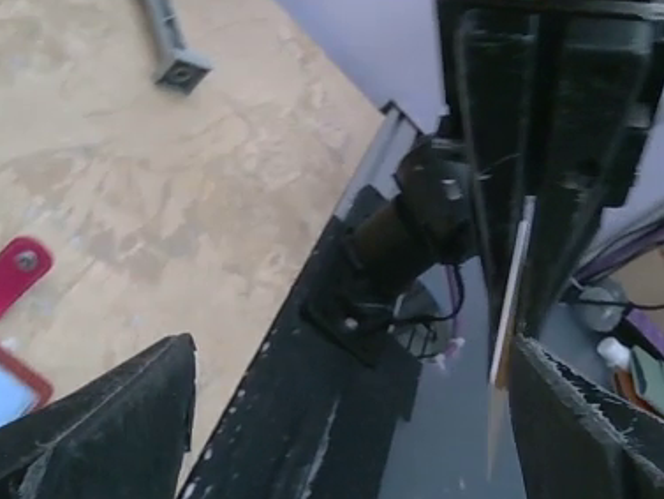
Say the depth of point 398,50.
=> 0.757m
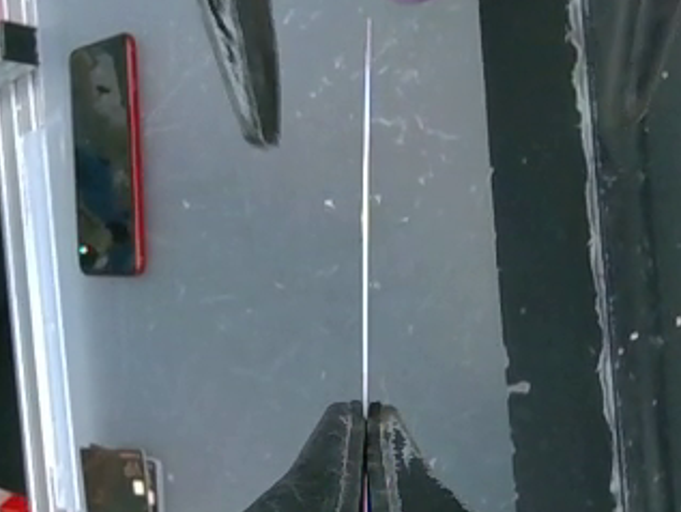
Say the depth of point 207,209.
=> 0.516m
